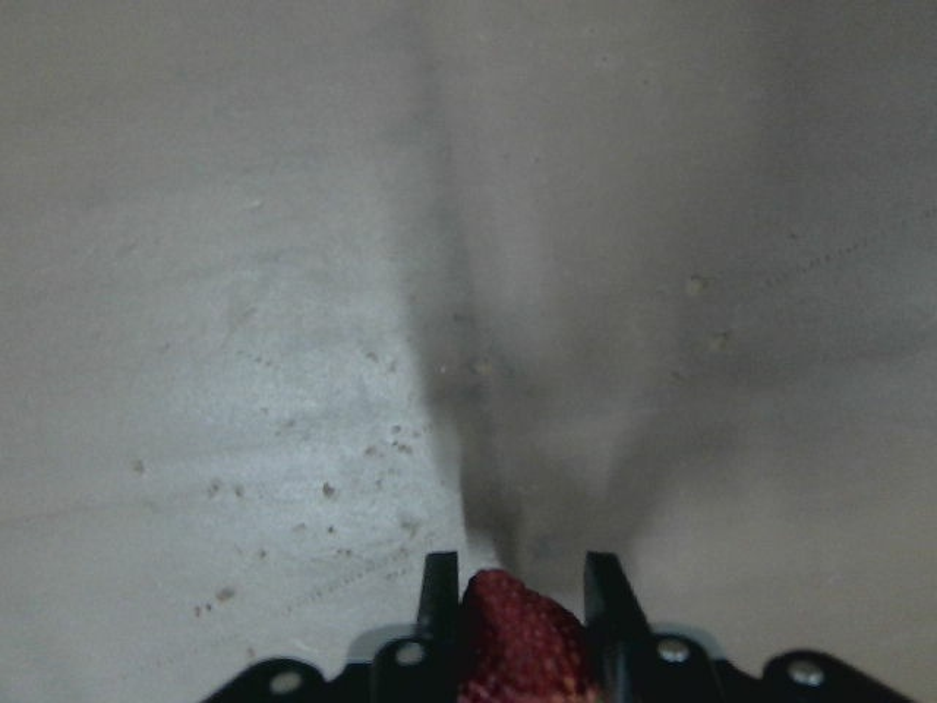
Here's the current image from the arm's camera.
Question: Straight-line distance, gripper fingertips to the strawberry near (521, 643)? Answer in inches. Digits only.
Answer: 1.0

